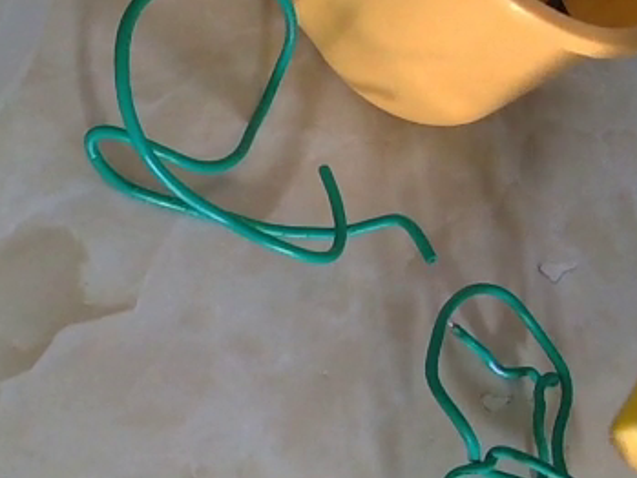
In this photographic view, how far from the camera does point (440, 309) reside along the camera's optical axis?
0.204 metres

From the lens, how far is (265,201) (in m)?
0.188

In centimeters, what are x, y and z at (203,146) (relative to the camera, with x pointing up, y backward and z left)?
(2.4, -18.5, 3.0)

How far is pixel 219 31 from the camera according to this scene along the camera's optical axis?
200 mm

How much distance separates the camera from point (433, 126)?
228mm

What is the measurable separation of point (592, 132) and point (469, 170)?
0.212ft

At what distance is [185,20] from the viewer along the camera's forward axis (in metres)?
0.196

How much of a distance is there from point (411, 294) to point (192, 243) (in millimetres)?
64

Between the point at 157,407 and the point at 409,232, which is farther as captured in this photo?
the point at 409,232

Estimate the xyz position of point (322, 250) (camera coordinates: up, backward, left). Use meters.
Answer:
(-0.003, -0.191, -0.001)

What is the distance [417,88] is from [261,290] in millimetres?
68

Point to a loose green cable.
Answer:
[212, 166]

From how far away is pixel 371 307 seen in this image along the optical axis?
19.3 cm

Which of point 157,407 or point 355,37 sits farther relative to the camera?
point 355,37

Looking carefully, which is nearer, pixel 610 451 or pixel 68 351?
pixel 68 351

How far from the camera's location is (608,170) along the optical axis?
0.263 m

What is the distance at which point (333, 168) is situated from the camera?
203 mm

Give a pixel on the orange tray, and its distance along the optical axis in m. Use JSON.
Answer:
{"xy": [460, 33], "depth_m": 0.169}
